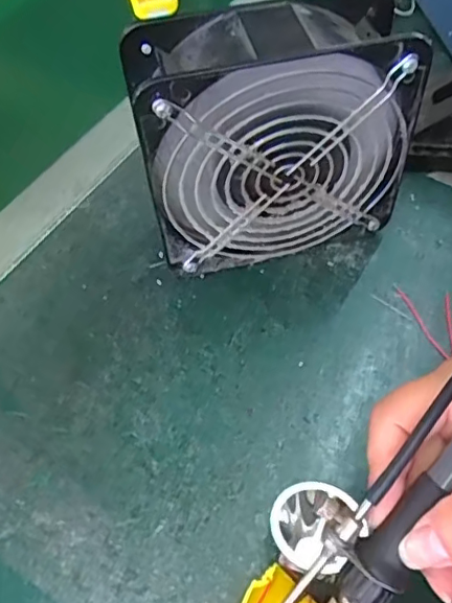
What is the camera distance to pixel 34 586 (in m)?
0.29

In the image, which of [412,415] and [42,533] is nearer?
[412,415]

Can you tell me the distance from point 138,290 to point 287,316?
95 mm

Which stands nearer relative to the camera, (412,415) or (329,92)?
(412,415)

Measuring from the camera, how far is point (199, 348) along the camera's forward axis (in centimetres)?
35.3

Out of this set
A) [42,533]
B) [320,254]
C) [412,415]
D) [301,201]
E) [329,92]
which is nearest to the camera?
[412,415]

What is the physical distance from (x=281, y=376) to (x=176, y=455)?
72 mm

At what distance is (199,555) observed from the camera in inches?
11.63

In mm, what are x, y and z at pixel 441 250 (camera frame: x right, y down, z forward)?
(142, -34, 380)

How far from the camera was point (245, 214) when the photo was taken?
0.34 metres

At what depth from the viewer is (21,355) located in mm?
355

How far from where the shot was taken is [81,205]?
16.37 inches

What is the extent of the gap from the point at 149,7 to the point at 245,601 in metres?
0.49

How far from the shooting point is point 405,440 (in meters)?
0.22

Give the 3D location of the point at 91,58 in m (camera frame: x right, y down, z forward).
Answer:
(-0.333, -0.606, 1.450)

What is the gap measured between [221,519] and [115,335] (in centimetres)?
12.3

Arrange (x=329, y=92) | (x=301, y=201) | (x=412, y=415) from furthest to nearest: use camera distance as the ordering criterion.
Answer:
(x=301, y=201), (x=329, y=92), (x=412, y=415)

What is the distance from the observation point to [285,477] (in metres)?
0.31

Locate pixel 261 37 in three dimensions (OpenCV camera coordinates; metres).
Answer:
(0.016, -0.125, 0.270)

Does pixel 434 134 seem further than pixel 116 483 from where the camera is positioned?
Yes

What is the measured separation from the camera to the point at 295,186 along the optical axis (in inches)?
12.87

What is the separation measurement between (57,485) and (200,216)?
6.25 inches

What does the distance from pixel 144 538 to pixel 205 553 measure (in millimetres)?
31
